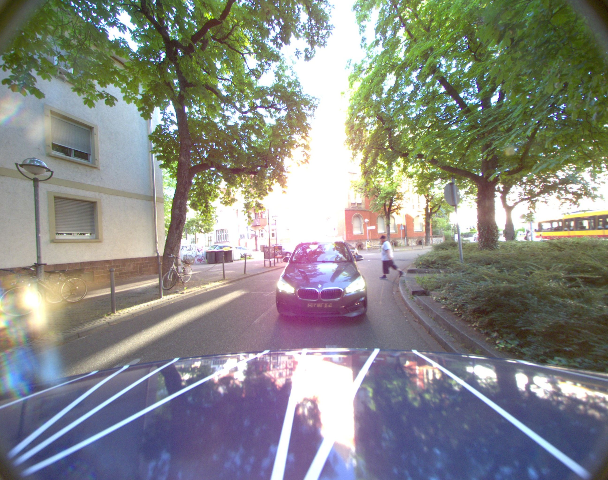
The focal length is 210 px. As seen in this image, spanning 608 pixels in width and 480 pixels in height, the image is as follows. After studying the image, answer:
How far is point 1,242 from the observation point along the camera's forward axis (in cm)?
638

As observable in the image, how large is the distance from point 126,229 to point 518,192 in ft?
83.4

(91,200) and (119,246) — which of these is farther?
(119,246)

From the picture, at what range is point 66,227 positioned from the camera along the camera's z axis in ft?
26.0

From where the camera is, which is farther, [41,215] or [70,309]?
[41,215]

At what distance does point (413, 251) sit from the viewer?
74.7ft

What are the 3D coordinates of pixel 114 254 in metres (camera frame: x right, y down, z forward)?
(-8.24, 0.53, 9.24)

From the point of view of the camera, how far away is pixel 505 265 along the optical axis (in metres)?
4.69

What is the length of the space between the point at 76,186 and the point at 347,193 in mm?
23620

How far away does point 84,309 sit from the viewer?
5.85m

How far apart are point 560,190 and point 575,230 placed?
20916mm

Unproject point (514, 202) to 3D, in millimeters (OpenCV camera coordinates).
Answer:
(16289, -3115, 16654)

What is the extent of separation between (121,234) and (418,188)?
1685 cm

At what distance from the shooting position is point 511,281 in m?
3.66

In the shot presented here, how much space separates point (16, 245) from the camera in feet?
21.9

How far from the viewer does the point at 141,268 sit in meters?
10.2

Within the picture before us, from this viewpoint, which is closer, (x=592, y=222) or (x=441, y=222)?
(x=592, y=222)

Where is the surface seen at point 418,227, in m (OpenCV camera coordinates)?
(16.84, -2.25, 31.84)

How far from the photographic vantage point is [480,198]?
10.1 metres

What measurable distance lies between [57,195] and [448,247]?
59.3ft

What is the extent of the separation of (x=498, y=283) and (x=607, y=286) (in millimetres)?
1014

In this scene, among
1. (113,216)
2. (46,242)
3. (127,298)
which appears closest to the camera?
(127,298)

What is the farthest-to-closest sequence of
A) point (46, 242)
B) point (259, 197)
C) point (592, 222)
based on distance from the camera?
1. point (592, 222)
2. point (259, 197)
3. point (46, 242)
